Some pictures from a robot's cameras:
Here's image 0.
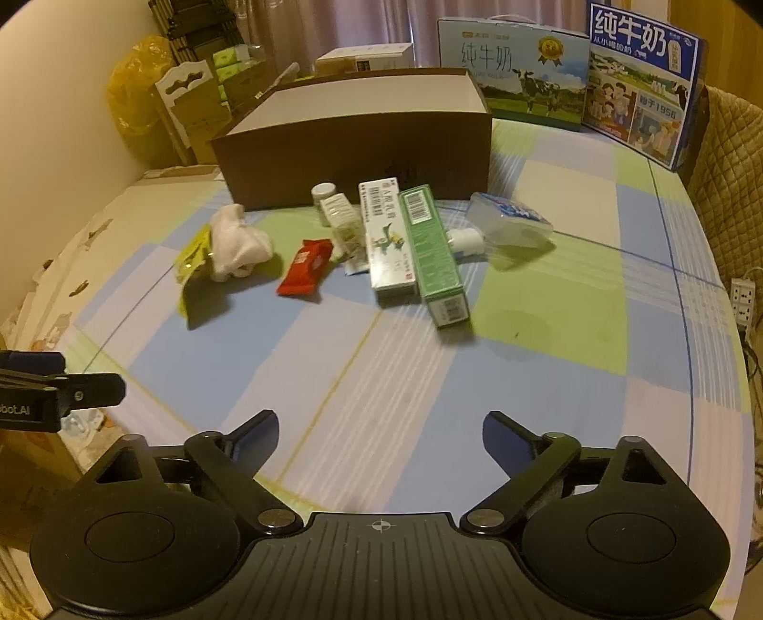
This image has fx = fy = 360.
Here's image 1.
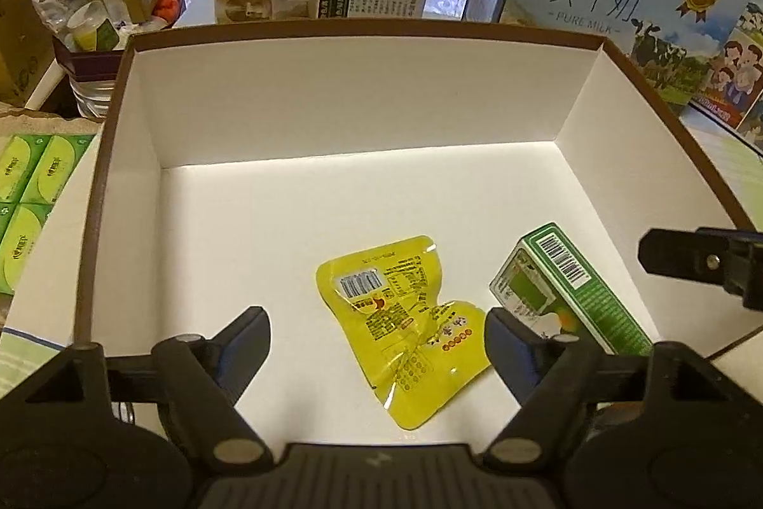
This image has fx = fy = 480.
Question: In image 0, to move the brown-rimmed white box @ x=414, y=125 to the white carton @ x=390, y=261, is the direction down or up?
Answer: down

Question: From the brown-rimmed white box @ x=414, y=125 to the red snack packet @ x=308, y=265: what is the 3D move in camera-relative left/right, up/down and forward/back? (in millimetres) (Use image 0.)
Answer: left 106, down 161, back 7

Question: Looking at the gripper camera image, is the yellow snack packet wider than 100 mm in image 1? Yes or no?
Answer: no

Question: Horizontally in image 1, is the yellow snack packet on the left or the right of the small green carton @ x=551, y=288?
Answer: left

